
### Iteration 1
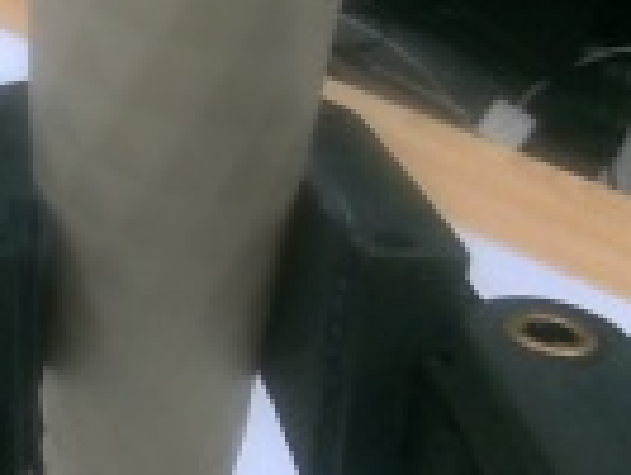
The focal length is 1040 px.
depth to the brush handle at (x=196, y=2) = 6.8 cm

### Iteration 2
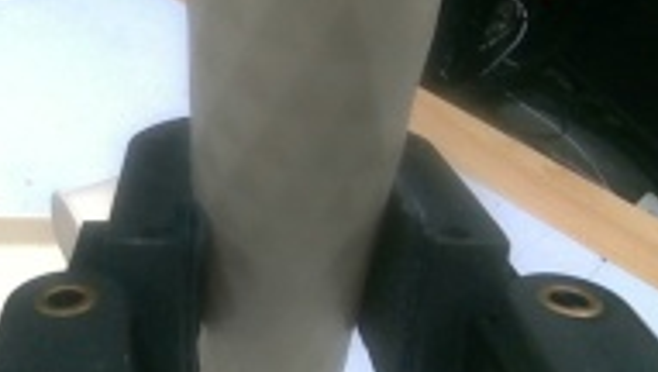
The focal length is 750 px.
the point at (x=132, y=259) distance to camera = 7.5 cm
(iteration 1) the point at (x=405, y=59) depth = 199.3 cm
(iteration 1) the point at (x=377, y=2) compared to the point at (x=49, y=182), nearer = the point at (x=49, y=182)
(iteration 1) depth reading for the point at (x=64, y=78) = 7.4 cm
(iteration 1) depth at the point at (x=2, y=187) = 8.3 cm
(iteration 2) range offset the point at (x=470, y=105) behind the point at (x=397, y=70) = 187.1 cm
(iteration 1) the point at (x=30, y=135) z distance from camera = 9.2 cm
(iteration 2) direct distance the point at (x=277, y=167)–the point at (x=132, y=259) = 1.8 cm
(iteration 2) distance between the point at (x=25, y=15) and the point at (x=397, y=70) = 46.6 cm
